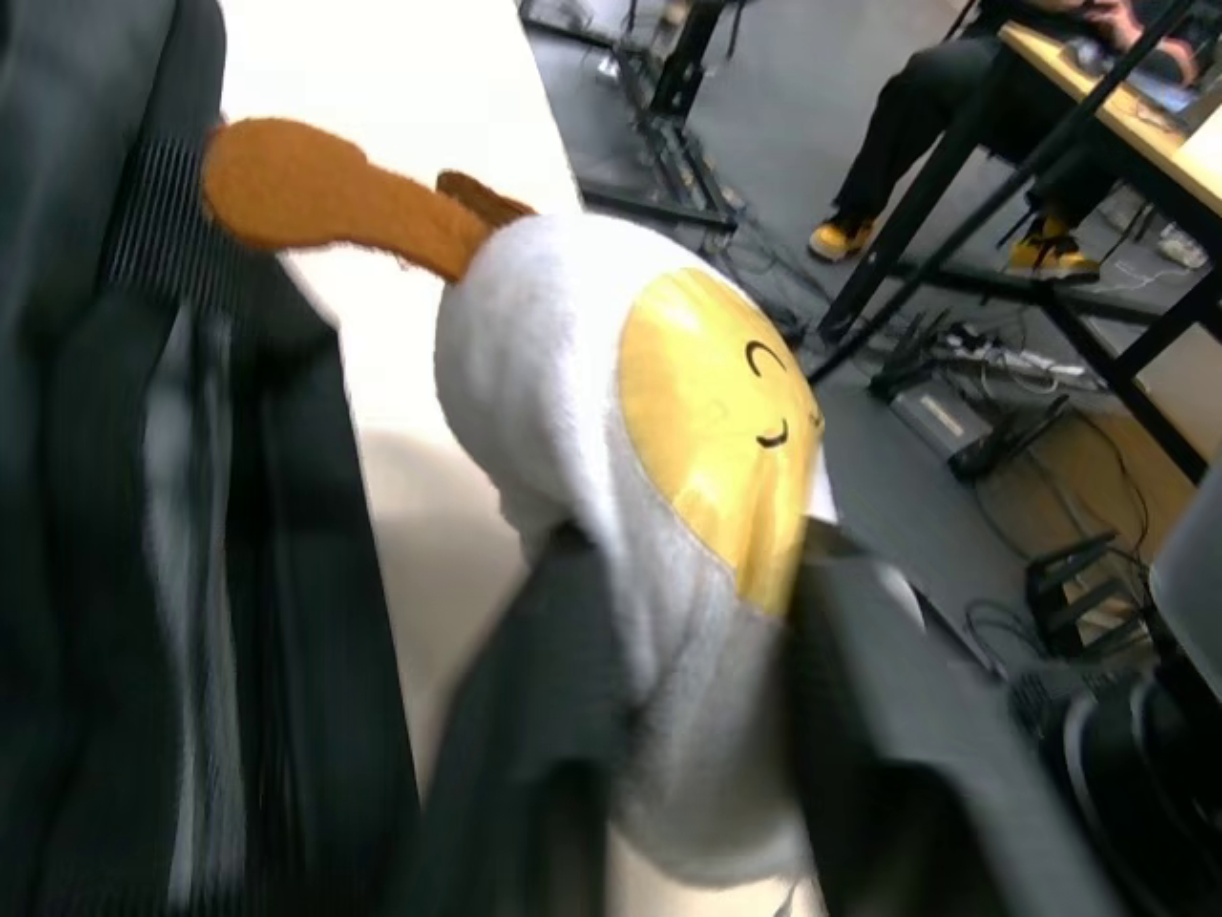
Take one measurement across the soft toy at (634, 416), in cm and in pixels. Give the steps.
Actual size ~ 4.1 cm
Endpoints: (502, 505), (771, 326)
Apparent size = sqrt((771 - 502)**2 + (505 - 326)**2) = 323 px
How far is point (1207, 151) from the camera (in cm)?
103.0
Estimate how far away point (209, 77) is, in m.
0.16
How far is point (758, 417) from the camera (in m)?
0.09
